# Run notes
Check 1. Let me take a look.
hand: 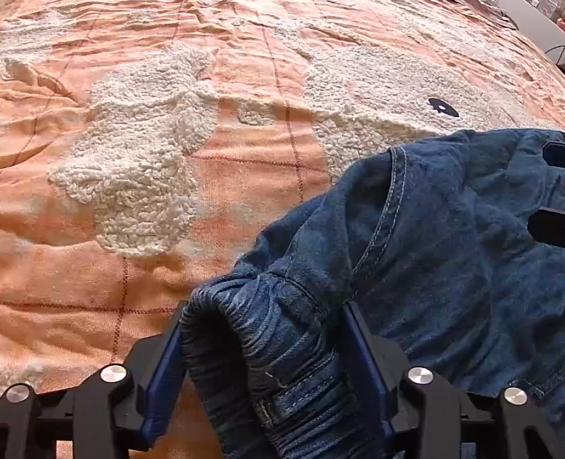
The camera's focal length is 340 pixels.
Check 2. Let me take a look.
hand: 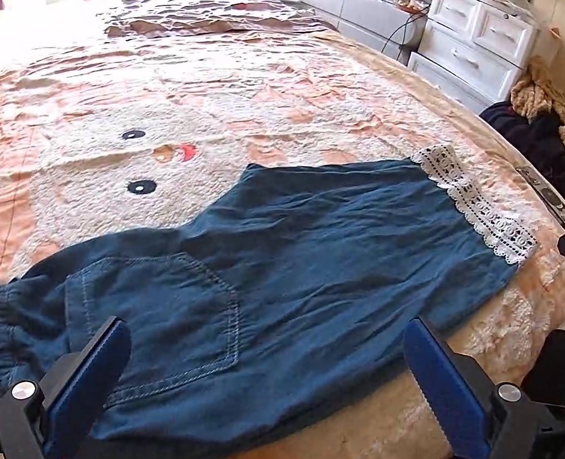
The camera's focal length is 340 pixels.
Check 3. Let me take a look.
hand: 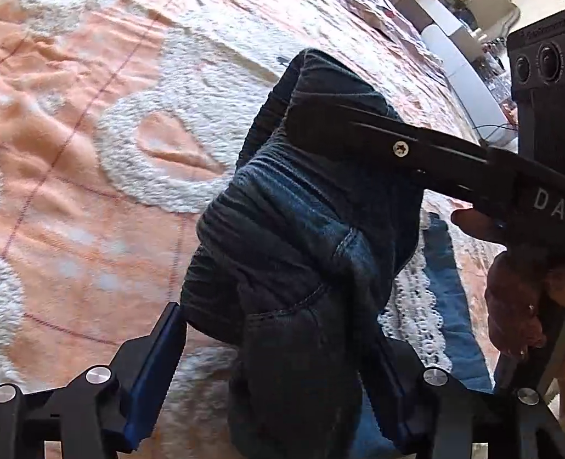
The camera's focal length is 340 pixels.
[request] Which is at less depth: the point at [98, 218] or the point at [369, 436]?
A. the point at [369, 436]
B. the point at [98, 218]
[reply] B.
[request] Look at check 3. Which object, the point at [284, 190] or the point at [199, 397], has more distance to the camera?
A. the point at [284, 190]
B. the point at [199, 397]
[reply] B.
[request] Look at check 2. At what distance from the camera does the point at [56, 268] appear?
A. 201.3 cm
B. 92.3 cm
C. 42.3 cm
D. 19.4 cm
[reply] D.
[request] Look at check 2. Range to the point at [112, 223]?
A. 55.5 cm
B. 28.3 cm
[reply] B.
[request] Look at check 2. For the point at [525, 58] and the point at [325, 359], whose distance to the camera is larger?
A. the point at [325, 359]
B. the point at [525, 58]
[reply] B.
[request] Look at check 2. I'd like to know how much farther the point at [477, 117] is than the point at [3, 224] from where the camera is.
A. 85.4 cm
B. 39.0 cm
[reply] B.
